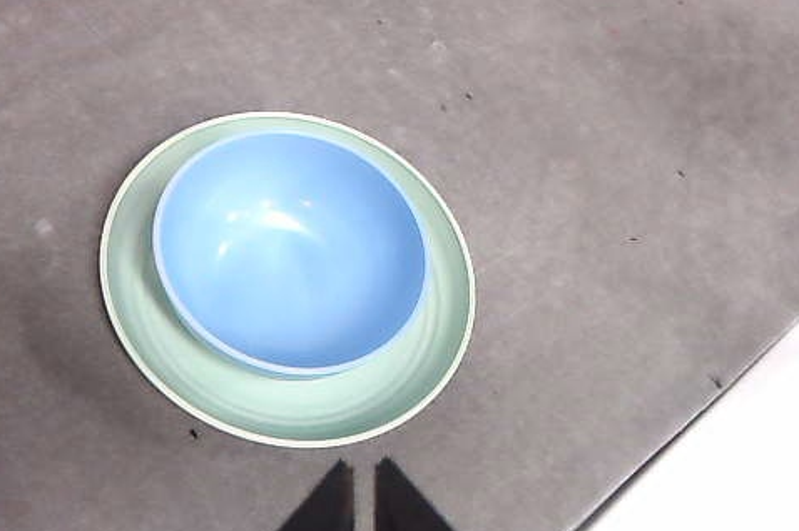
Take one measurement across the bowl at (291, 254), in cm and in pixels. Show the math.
Real span ≈ 13.8 cm
Edges: (193, 157), (382, 346)
Apparent span = √((382 - 193)² + (346 - 157)²) = 267 px
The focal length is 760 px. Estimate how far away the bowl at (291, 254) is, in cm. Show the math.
Distance = focal length × real span / apparent span = 760 × 13.8 / 267 = 39.3 cm
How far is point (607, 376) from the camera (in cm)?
45.8
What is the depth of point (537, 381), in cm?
44.3
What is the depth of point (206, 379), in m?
0.371
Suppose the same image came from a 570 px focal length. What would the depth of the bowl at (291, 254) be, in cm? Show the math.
Distance = focal length × real span / apparent span = 570 × 13.8 / 267 = 29.5 cm
